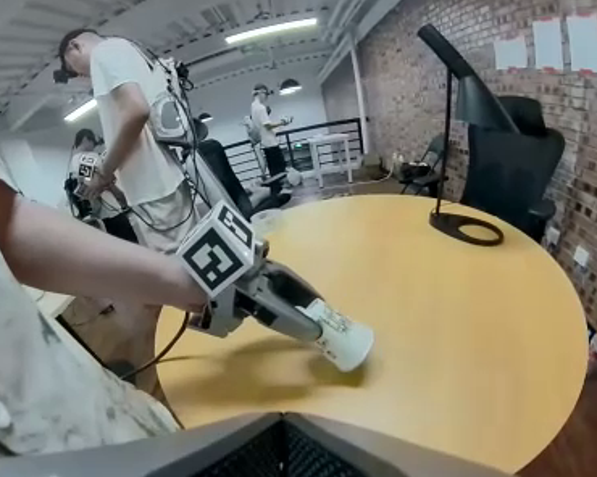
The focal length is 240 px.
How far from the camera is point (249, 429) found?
0.077 metres

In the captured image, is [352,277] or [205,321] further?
[352,277]

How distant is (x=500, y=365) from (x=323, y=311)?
0.871 feet

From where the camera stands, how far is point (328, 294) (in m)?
0.456

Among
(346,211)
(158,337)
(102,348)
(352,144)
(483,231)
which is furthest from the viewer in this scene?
(352,144)

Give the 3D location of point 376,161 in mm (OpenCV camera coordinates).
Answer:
(1250, -1263, 3915)

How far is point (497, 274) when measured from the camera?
0.421m

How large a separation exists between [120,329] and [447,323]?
7.007 feet

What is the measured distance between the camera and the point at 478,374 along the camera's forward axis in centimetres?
24.8

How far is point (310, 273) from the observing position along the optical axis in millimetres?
532

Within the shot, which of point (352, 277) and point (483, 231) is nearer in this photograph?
point (352, 277)

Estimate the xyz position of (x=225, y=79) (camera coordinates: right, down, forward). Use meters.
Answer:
(-1.349, -3.100, 4.373)

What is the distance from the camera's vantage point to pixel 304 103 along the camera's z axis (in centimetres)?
471.0

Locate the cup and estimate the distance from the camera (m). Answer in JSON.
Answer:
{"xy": [344, 339], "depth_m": 0.278}

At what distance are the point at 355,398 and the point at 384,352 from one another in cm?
8.7

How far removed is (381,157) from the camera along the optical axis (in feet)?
12.292

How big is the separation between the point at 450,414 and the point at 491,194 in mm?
1275

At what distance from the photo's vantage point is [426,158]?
225.5 centimetres
